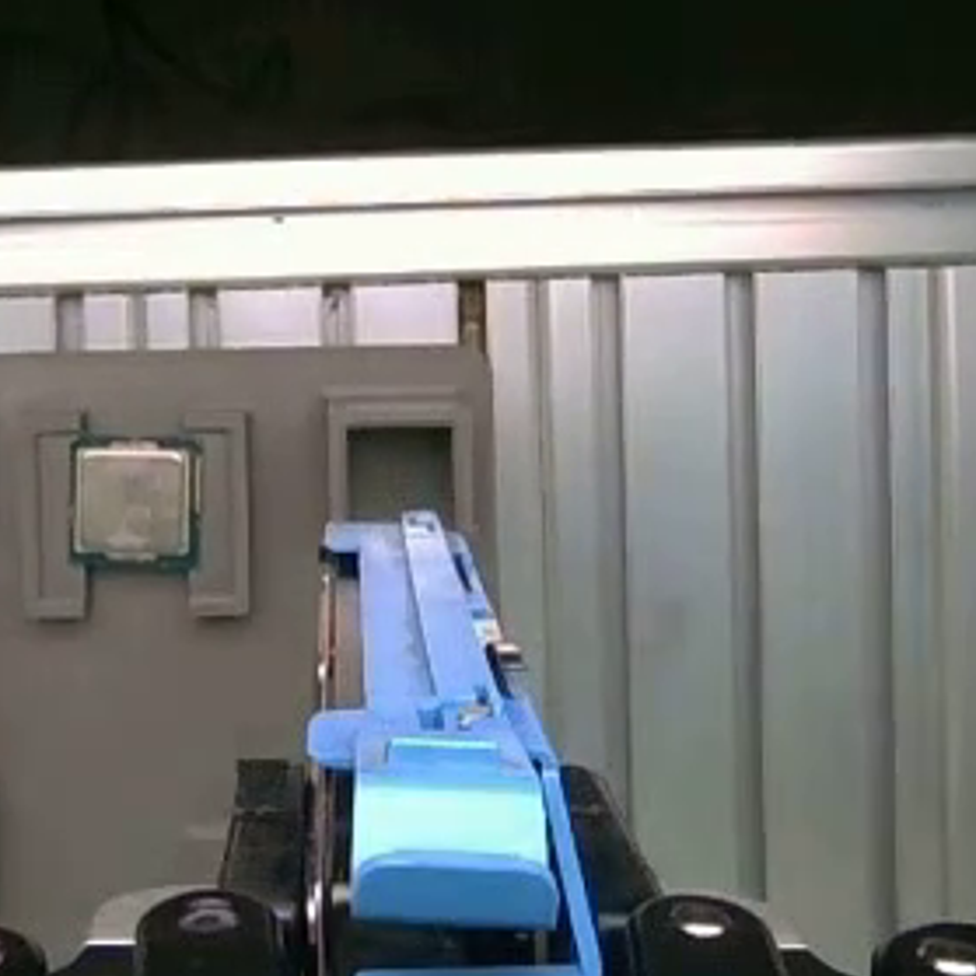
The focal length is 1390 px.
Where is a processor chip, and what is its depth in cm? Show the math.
Position in the image: (131, 484)
Edges: (75, 503), (197, 503)
Size in pixels = 197 - 75 = 122 px
Real size ≈ 3.5 cm
Depth = focal length × real size / size in pixels = 1390 × 3.5 / 122 = 39.9 cm
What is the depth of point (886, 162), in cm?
41.0
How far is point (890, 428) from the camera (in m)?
0.415
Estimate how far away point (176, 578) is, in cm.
40.4
